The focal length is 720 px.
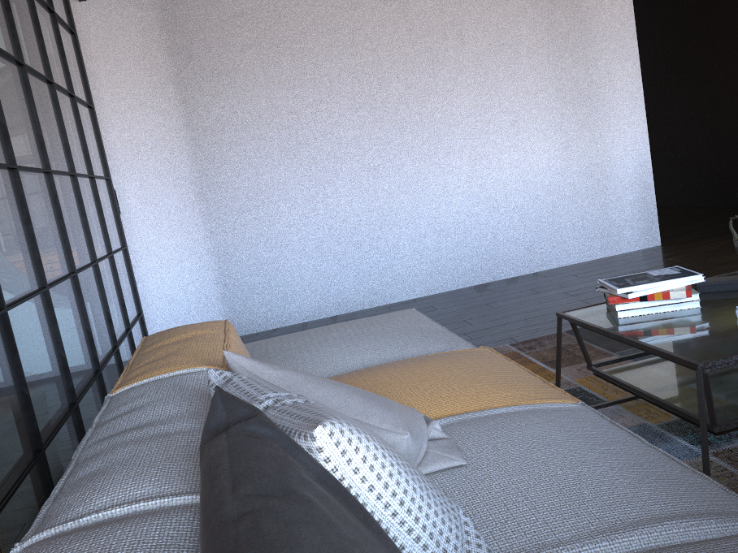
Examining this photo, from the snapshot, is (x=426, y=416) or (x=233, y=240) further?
(x=233, y=240)

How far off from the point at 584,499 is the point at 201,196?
4175 millimetres

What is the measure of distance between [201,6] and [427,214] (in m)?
2.09

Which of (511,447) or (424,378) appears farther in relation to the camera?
(424,378)

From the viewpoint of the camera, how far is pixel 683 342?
1.88 metres

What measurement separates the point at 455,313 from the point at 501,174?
4.36ft

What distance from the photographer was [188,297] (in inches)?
197

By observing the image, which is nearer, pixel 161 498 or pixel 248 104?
pixel 161 498

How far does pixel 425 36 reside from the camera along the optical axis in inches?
201

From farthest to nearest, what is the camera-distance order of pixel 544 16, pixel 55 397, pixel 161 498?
pixel 544 16, pixel 55 397, pixel 161 498

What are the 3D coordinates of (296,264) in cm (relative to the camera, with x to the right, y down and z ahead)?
(-52, -9, 513)

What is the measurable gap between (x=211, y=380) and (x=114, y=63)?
4128 millimetres

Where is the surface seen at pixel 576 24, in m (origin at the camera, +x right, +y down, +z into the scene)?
(1.53, -1.86, 5.32)

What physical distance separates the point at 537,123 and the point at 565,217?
0.73 m

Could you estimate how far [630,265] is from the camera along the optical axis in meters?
5.09

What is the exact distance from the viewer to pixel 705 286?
7.68 ft

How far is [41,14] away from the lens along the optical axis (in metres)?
3.08

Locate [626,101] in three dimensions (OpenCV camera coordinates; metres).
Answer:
(1.95, -1.32, 5.46)

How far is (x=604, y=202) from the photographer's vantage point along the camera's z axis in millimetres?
5517

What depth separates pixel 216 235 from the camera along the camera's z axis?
4999 mm

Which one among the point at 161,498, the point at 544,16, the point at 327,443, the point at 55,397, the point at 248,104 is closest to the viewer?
the point at 327,443

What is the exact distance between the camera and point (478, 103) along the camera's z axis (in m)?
5.24

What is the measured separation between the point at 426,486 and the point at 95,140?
3.30 meters
